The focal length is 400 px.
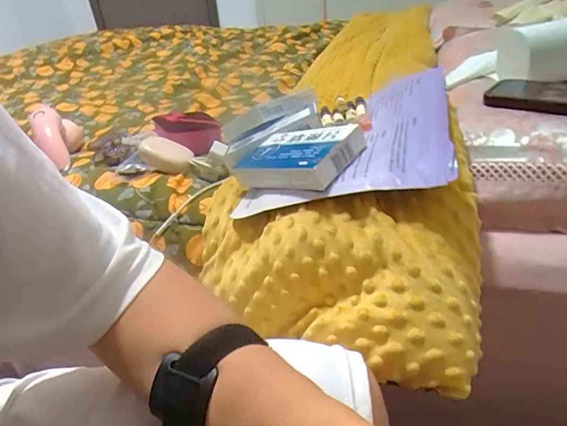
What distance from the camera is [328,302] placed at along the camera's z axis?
0.386 metres

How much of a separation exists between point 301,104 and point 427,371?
1.303 ft

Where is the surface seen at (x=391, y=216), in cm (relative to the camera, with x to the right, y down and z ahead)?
(9.7, 0.3, 36.5)

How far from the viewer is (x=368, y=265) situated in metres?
0.360

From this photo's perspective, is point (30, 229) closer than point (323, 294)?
Yes

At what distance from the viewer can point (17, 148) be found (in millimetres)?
213

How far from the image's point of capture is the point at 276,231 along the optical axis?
405 mm

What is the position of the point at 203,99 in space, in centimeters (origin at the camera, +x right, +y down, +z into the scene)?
(-17.1, -24.4, 87.0)

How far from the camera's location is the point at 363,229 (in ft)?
1.215

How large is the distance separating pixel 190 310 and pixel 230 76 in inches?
33.79

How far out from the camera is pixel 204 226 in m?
0.475

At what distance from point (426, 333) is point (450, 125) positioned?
217 mm

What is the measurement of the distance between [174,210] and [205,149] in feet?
0.405

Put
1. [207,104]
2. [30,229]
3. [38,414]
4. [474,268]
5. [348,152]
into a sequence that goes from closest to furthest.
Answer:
[30,229] → [38,414] → [474,268] → [348,152] → [207,104]

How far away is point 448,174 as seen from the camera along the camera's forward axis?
0.345 metres

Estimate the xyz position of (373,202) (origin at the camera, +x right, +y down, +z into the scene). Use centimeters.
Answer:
(8.3, -0.9, 36.9)

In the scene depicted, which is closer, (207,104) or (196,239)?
(196,239)

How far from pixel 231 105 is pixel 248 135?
0.881 ft

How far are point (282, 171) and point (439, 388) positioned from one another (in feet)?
0.783

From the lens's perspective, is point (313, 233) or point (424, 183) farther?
point (313, 233)

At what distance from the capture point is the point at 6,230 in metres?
0.203

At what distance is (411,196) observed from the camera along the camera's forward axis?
1.201ft

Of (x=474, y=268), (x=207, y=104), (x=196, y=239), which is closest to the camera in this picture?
(x=474, y=268)
